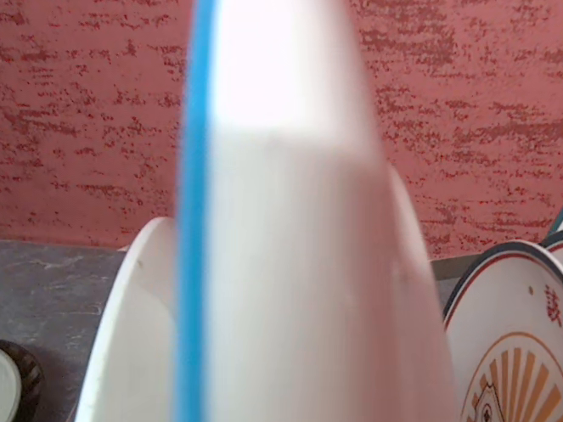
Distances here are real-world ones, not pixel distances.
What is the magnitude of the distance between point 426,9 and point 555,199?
7.01 inches

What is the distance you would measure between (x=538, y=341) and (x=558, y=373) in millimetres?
18

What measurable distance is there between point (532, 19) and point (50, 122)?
47.3cm

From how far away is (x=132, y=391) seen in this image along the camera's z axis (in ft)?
0.472

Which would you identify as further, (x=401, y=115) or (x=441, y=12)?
(x=401, y=115)

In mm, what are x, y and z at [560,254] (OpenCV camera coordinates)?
(112, 15, 212)

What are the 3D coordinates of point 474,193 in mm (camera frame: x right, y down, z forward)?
(169, -15, 485)

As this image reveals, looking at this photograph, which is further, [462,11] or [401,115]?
[401,115]

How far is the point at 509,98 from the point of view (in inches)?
17.22

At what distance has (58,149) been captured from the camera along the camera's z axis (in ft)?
2.188

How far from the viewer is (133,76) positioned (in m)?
0.583

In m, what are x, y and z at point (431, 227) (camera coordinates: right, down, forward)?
(0.140, 0.015, 0.519)

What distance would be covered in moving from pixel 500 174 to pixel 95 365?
40.2 centimetres

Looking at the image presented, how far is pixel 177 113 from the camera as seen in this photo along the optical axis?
1.910 ft

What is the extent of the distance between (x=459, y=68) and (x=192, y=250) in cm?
42.6

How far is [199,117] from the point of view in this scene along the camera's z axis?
0.220 feet

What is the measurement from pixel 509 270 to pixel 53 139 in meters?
0.547

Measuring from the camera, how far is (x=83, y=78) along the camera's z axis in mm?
608

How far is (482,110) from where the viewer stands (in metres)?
0.451

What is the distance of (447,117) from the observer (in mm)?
466
